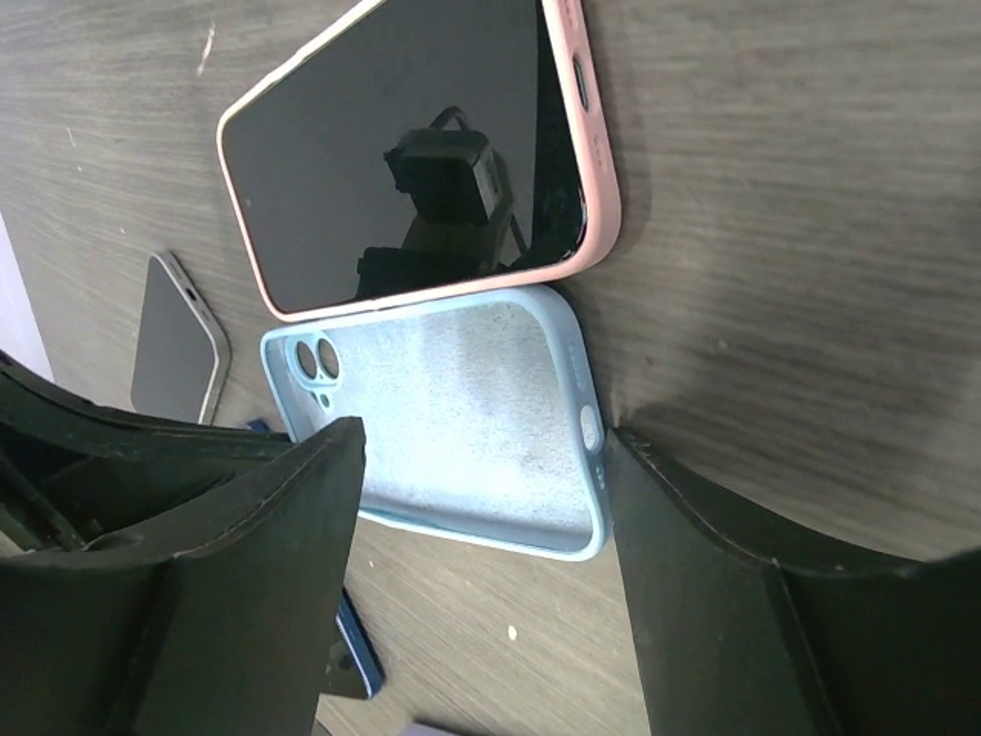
the on-screen vertical direction for getting the light blue case at (x=471, y=391) to the phone at (x=423, y=157) is up
Horizontal side of the phone at (x=423, y=157) where the fingertips appear: right
